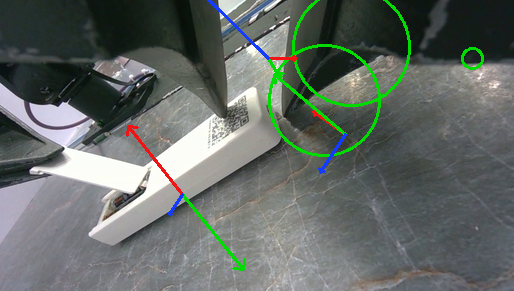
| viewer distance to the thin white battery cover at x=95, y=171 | 16 cm |
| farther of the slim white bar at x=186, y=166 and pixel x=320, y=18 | the slim white bar at x=186, y=166 |
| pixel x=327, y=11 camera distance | 6 cm |
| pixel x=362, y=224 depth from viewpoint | 9 cm |
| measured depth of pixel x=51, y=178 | 51 cm |
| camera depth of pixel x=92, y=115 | 41 cm |
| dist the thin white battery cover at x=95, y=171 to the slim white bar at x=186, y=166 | 7 cm |
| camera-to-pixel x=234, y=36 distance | 29 cm |
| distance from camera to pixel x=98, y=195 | 28 cm |
